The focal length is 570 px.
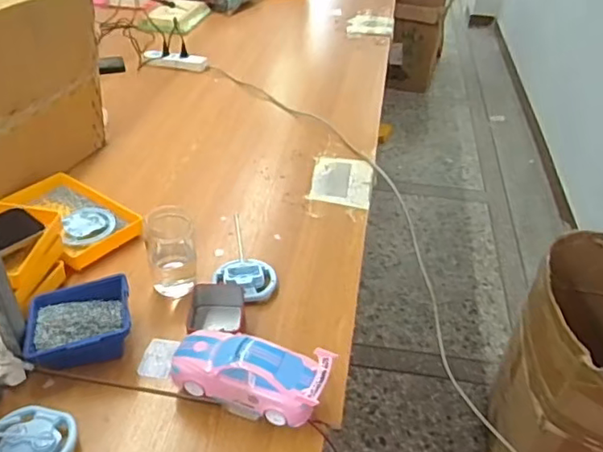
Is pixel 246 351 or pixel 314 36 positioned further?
pixel 314 36

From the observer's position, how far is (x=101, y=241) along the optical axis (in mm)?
950

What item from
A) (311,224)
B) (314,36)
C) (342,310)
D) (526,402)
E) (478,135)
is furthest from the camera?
(314,36)

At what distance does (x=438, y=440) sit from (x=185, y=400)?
97.7cm

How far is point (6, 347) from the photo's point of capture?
766 millimetres

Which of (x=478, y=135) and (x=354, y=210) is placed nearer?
(x=354, y=210)

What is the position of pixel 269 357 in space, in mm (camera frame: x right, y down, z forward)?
(-39, 160, 697)

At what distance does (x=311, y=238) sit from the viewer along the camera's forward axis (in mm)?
1018

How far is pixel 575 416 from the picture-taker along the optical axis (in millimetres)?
1111

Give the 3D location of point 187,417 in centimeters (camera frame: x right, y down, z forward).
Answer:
(-14.8, 24.7, 73.7)

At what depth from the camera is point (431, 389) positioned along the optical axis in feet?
5.269

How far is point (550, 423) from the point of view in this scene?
1.146 m

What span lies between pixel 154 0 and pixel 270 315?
148.5 cm

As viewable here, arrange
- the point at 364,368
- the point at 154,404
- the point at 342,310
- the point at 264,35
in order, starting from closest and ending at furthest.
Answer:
the point at 154,404 < the point at 342,310 < the point at 364,368 < the point at 264,35

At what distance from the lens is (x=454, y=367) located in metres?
1.686

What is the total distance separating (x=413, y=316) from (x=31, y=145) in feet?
3.925

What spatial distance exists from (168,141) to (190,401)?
2.248 feet

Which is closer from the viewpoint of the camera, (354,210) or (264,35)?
(354,210)

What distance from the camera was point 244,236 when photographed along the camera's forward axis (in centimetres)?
102.3

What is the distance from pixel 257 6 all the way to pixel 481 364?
1387 mm

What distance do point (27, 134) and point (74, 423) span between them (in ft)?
1.854

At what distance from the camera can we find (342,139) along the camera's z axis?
4.173 ft

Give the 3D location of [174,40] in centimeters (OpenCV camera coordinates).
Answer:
(-35.1, -51.1, 157.3)
